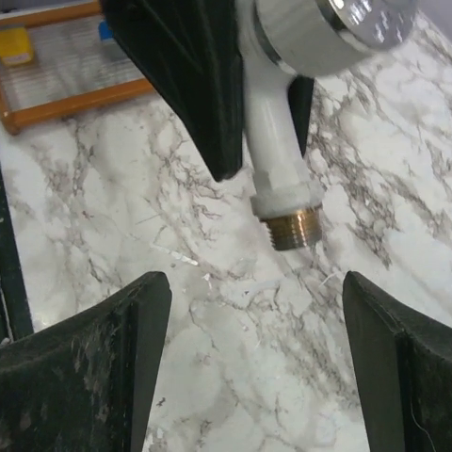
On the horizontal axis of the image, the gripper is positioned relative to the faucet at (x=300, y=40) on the left.
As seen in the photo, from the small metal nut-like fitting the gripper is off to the left.
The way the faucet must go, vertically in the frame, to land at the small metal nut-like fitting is down.
